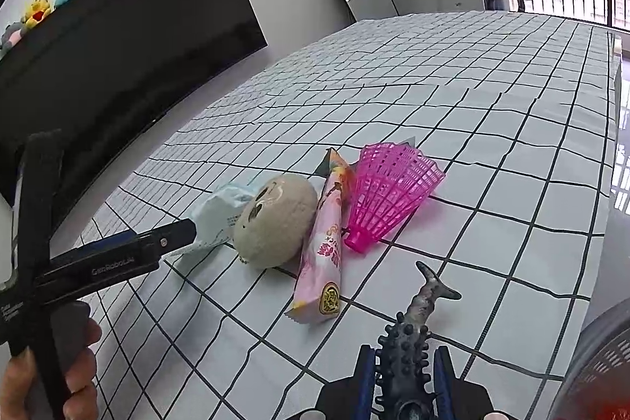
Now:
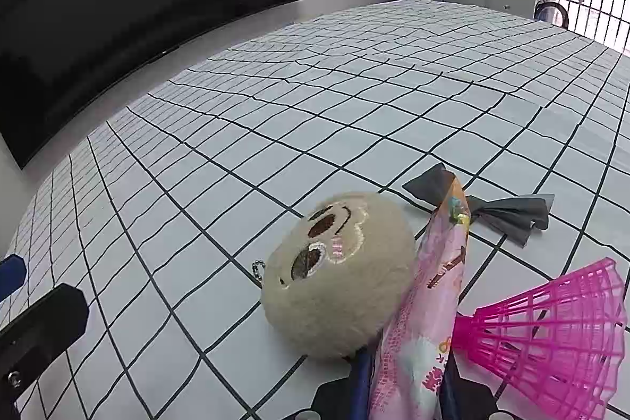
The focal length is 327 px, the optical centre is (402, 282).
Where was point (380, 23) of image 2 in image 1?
[325, 55]
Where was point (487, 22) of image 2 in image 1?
[418, 27]
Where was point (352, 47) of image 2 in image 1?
[301, 83]
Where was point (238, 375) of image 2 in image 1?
[223, 299]
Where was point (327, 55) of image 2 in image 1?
[281, 95]
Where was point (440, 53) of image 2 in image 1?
[369, 68]
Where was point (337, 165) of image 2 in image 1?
[284, 171]
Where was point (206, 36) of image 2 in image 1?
[188, 99]
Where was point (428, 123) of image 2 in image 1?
[348, 125]
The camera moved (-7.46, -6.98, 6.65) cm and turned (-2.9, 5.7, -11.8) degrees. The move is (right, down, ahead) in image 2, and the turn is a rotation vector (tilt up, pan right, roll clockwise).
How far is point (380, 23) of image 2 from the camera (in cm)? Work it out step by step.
In image 1: (325, 55)
Lens distortion: too large to triangulate
Estimated depth ≈ 48.5 cm
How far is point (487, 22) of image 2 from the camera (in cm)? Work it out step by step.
In image 1: (418, 27)
Lens distortion: too large to triangulate
Estimated depth ≈ 51.7 cm
